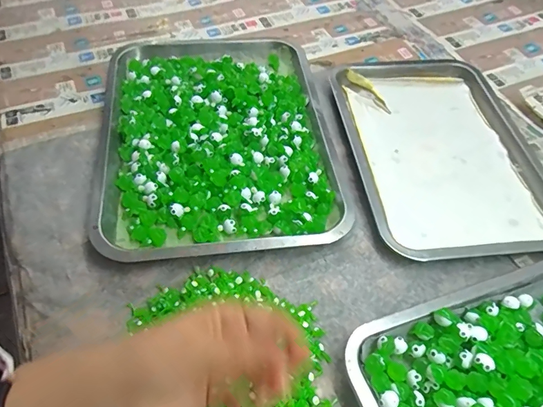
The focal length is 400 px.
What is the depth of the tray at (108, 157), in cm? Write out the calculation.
Opposite edges: (88, 212), (354, 212)
Physical size ≈ 31.7 cm
Apparent size = 354 - 88 = 266 px
Depth = focal length · physical size / apparent size = 400 · 31.7 / 266 = 47.7 cm
